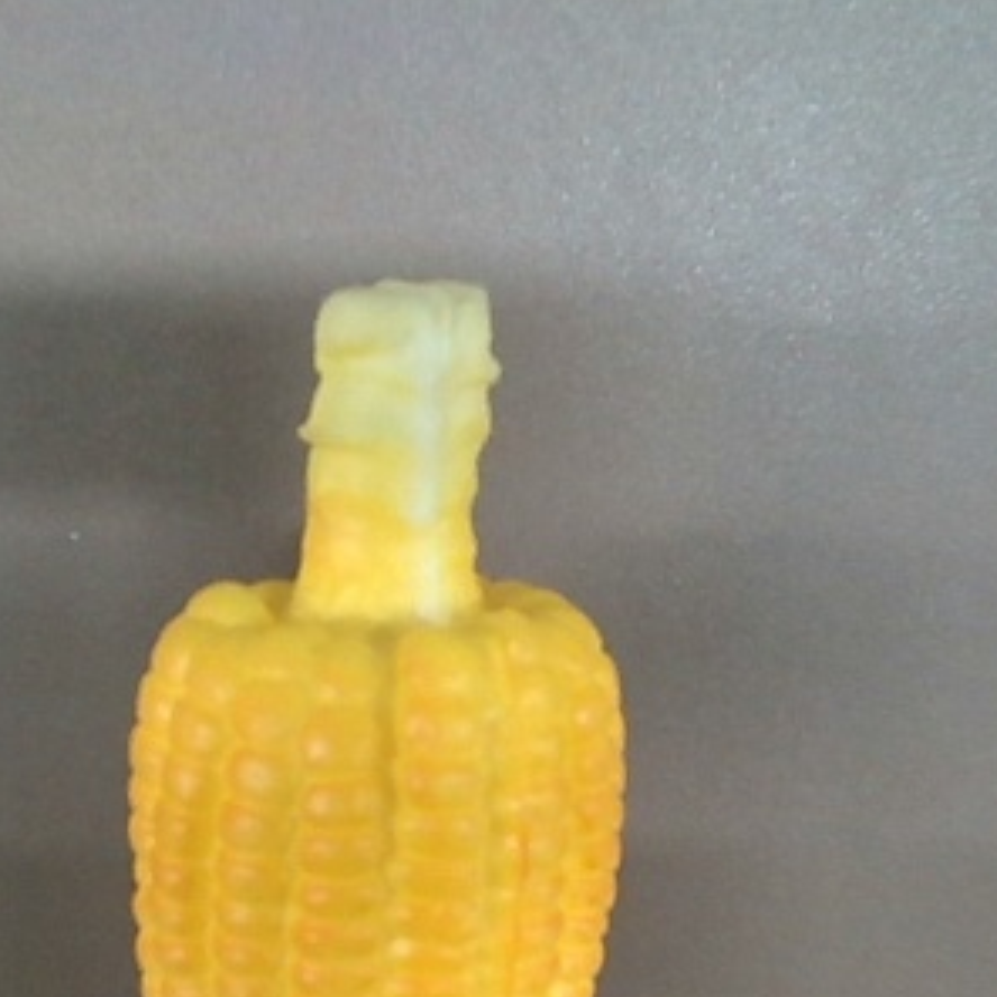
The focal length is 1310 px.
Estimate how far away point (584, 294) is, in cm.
18.5
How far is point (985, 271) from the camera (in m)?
0.182
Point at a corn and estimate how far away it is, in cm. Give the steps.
Position in the image: (378, 735)
Edge pixels: (136, 867), (614, 867)
Span in pixels = 614 - 136 = 478 px
Actual span ~ 5.0 cm
Depth = focal length * actual span / span in pixels = 1310 * 5.0 / 478 = 13.7 cm
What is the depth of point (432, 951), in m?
0.128
